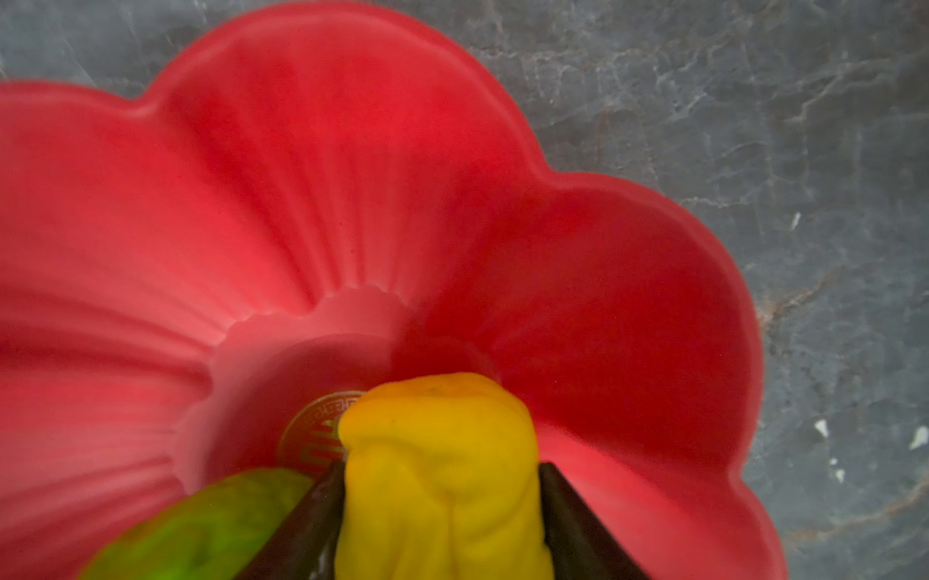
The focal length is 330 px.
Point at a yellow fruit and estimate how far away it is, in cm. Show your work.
Position in the image: (442, 476)
Endpoints: (345, 476), (538, 476)
Size in pixels = 538 - 345 = 193 px
Physical size ≈ 4.6 cm
Distance from the camera = focal length * physical size / size in pixels = 330 * 4.6 / 193 = 7.9 cm
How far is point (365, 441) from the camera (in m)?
0.08
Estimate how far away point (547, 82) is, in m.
0.12
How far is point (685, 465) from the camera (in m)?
0.09
